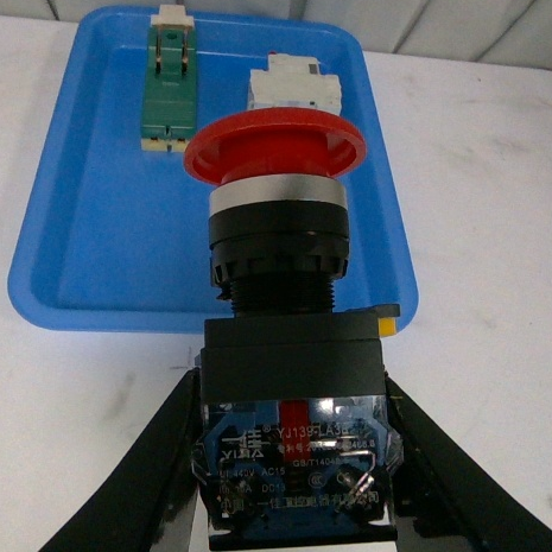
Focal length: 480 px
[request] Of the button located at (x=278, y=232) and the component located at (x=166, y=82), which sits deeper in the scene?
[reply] The component
